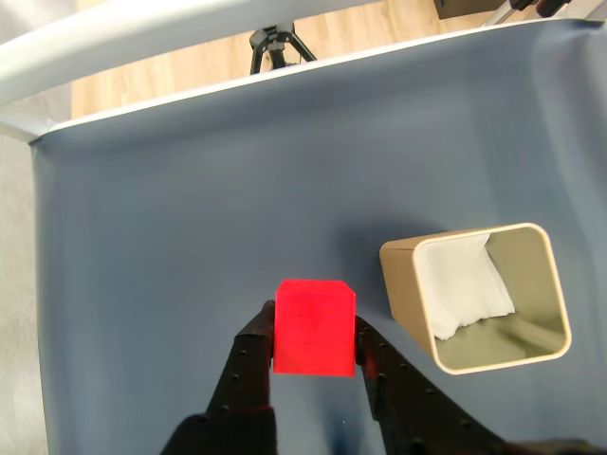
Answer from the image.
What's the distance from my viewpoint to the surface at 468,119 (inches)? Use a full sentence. The surface at 468,119 appears at a camera distance of 8.5 in.
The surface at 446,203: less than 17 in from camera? yes
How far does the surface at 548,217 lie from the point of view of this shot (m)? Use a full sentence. From the viewpoint of this photo, the surface at 548,217 is 0.208 m away.
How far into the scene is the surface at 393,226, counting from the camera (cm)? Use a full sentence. In this image, the depth of the surface at 393,226 is roughly 21.5 cm.
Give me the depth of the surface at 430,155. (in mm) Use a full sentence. The depth of the surface at 430,155 is 216 mm.
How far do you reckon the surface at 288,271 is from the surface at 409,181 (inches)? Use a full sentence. The straight-line distance between the surface at 288,271 and the surface at 409,181 is 5.5 in.
